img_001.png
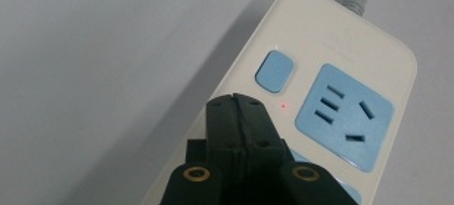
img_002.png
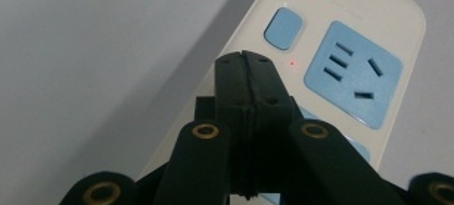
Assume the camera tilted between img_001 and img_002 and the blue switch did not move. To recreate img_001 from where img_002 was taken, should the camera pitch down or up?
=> up
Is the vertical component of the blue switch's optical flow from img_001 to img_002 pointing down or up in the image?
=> up
